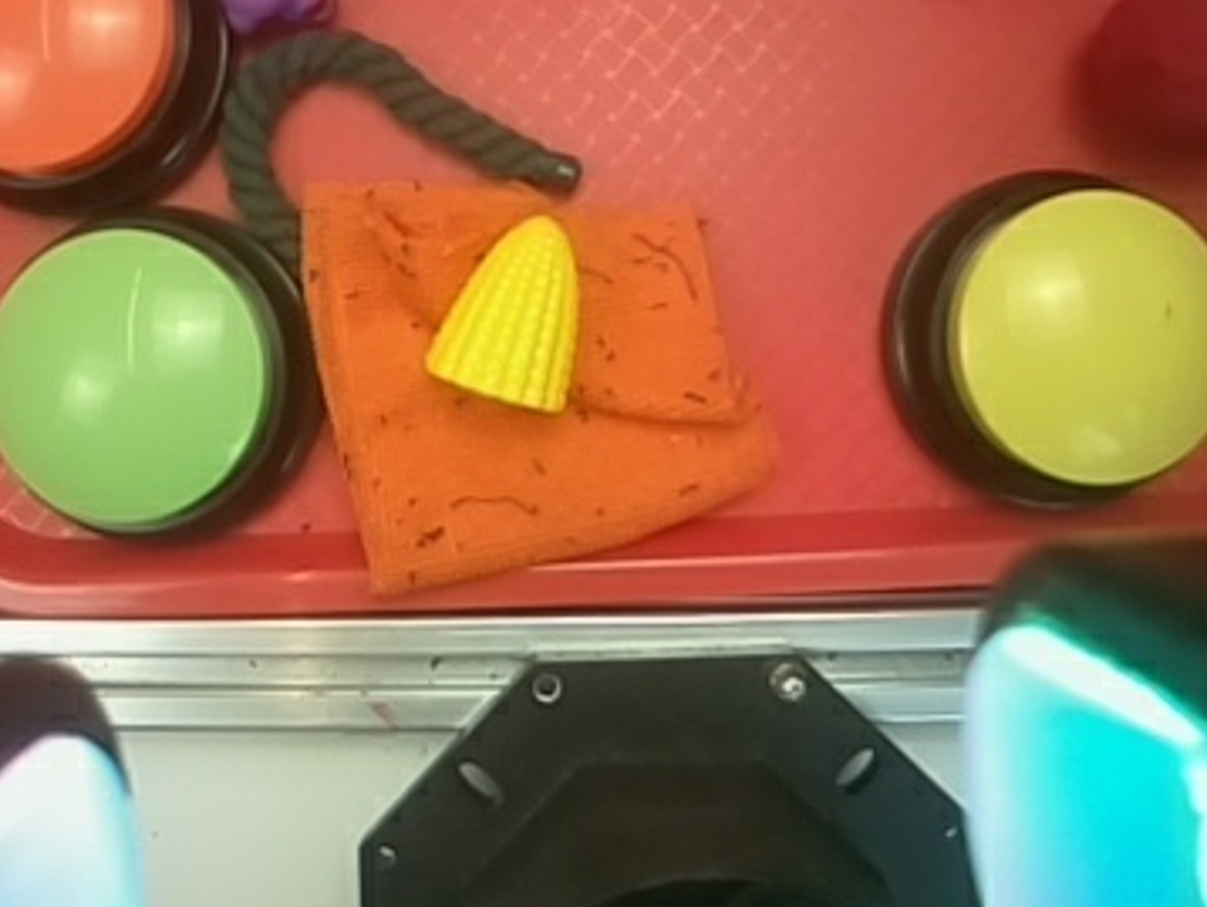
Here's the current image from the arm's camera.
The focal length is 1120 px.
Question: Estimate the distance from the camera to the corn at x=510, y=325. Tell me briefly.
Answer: The corn at x=510, y=325 sits about 9.7 in away.

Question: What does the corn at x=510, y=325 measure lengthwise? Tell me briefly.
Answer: I'd put the corn at x=510, y=325 at 1.7 in.

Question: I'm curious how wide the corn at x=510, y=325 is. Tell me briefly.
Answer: Best guess: 1.0 in.

